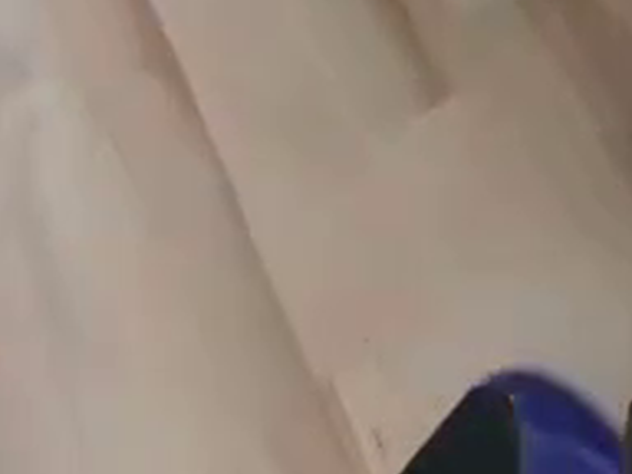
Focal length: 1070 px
the spot at x=534, y=337 depth from viewpoint - 31.4 centimeters.
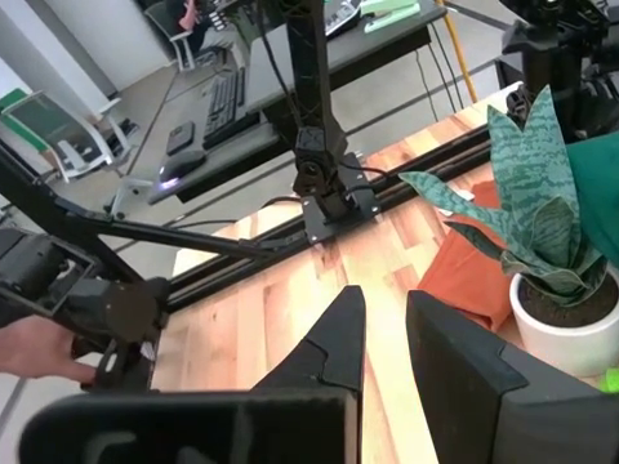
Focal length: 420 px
the spot at x=395, y=375 depth from viewpoint - 46.5 centimeters.
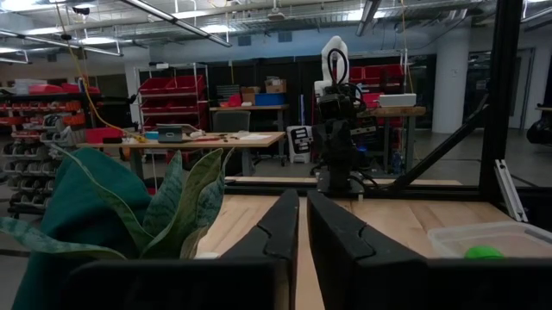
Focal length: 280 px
the spot at x=282, y=77 depth from viewpoint - 463.1 centimeters.
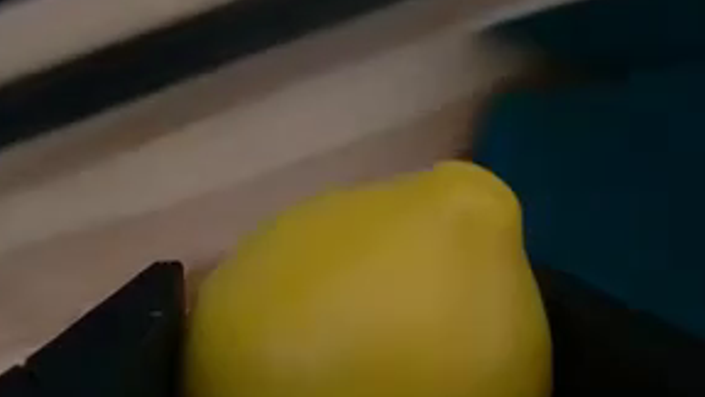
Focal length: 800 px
the spot at x=613, y=96 depth from viewpoint - 25.3 centimeters.
